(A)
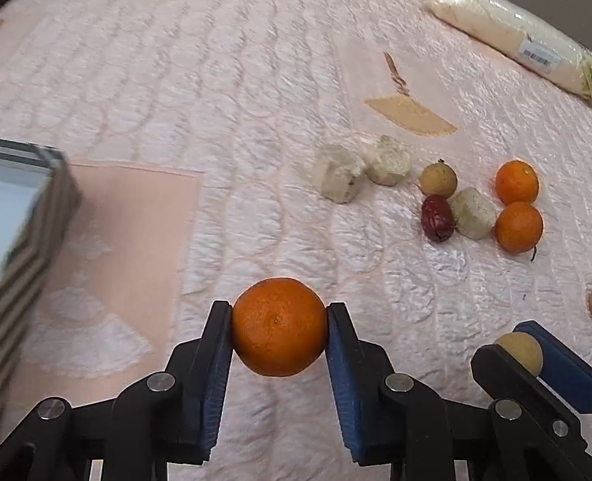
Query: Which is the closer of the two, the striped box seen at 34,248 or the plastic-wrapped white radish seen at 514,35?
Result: The striped box.
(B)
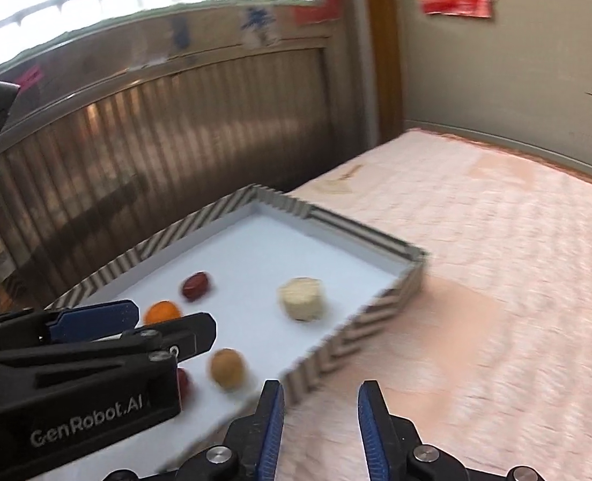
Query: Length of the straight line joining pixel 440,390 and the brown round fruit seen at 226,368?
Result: 13.0 cm.
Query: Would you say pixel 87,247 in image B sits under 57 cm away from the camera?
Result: Yes.
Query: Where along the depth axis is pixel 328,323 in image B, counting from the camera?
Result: 22.7 cm.
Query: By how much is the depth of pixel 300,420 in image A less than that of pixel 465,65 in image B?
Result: 46.7 cm.
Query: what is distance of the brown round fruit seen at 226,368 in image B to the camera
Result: 18.3 cm.
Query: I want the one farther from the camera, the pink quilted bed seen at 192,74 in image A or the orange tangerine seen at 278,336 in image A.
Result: The pink quilted bed.
